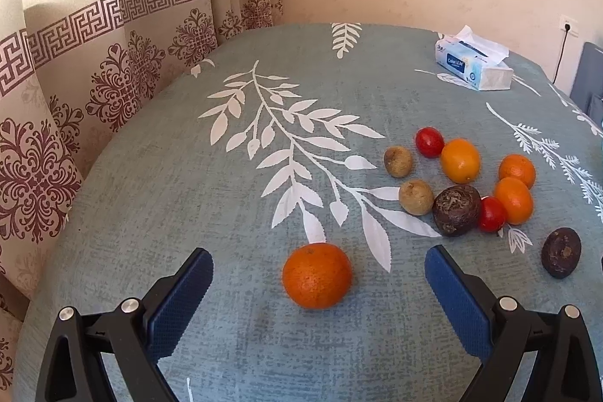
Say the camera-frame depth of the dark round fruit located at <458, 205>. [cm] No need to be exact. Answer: ~17 centimeters
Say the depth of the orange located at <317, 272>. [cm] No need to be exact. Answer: ~13 centimeters
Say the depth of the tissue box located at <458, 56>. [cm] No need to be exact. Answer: ~36 centimeters
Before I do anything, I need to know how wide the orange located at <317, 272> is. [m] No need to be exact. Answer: ~0.04 meters
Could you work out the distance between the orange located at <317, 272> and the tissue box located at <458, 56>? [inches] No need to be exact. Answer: ~16 inches
